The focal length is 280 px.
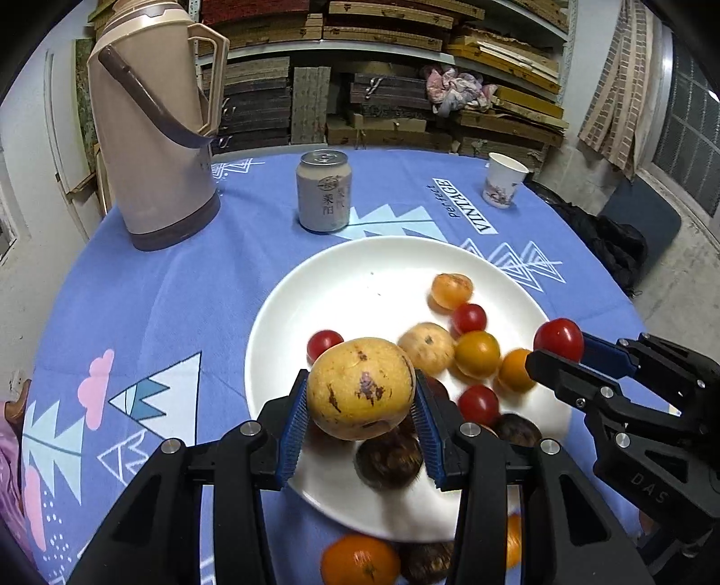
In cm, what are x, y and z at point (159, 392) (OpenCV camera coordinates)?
(-17.0, 7.2, 18.1)

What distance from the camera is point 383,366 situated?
0.091 meters

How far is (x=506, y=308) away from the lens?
0.245m

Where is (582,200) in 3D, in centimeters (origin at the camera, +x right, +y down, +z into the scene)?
(127.2, -60.8, 112.7)

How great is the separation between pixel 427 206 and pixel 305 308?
265 mm

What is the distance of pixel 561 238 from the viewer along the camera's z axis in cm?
38.2

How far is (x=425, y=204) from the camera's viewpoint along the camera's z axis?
39.2 cm

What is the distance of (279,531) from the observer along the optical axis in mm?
131

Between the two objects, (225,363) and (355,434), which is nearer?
(355,434)

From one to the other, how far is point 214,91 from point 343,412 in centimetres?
38.0

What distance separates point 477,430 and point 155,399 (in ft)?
0.771

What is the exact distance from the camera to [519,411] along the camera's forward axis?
18.7cm

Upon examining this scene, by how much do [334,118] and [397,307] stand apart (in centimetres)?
144.3

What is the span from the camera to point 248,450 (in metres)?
0.066

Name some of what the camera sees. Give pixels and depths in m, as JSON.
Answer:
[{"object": "large yellow speckled fruit", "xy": [361, 388], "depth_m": 0.085}, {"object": "white plate", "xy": [288, 315], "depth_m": 0.216}, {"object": "beige thermos jug", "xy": [153, 131], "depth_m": 0.192}, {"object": "paper cup", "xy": [503, 181], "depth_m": 0.382}, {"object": "drink can", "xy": [324, 191], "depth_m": 0.282}, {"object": "speckled tan fruit", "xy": [426, 348], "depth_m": 0.187}]

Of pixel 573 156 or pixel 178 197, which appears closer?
pixel 178 197

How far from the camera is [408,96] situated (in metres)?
0.995

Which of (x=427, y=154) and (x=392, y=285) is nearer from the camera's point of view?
(x=392, y=285)
